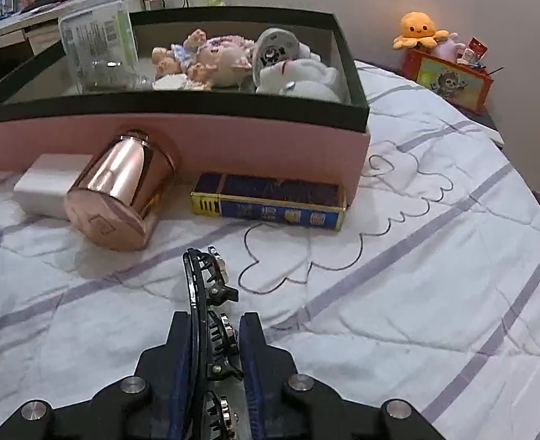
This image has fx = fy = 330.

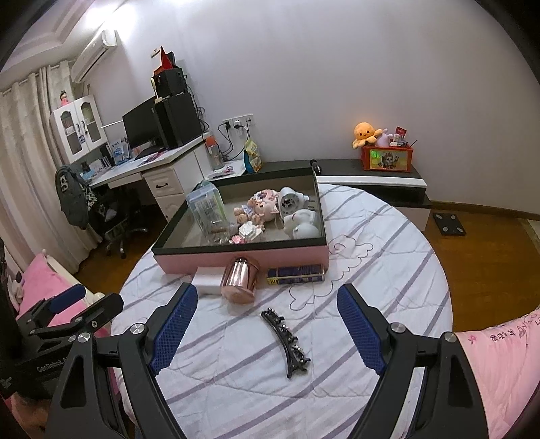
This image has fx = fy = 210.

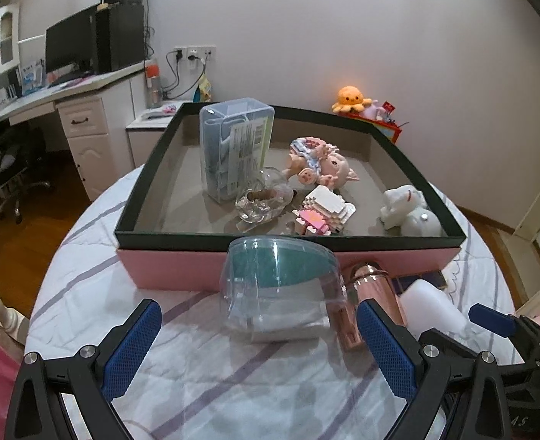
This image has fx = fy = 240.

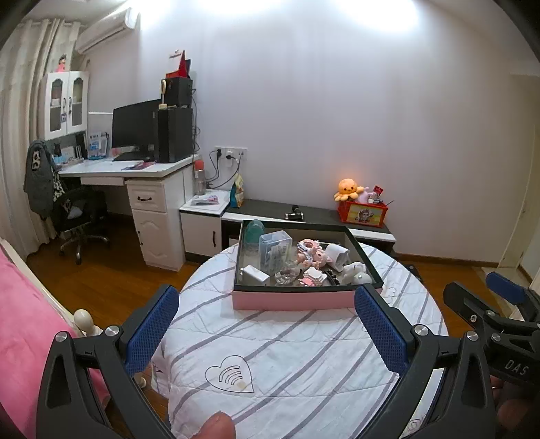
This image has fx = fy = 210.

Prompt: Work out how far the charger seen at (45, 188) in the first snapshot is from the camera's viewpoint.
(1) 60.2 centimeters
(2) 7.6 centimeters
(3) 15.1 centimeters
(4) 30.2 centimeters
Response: 3

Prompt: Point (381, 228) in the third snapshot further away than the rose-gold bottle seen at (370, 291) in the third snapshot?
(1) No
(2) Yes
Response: 2

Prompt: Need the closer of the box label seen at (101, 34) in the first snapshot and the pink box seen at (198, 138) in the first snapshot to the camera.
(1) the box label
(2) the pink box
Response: 2

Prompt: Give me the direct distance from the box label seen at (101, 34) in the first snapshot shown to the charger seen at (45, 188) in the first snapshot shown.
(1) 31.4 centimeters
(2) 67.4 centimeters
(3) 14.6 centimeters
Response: 3

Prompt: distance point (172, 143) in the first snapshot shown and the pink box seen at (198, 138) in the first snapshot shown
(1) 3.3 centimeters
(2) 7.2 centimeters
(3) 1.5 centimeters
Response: 3

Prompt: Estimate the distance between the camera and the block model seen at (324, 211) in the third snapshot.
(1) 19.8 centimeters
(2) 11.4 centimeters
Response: 1

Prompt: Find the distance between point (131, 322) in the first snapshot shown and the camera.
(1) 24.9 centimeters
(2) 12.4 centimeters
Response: 2

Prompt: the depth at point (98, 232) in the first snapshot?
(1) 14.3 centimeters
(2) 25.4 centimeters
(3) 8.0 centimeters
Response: 1

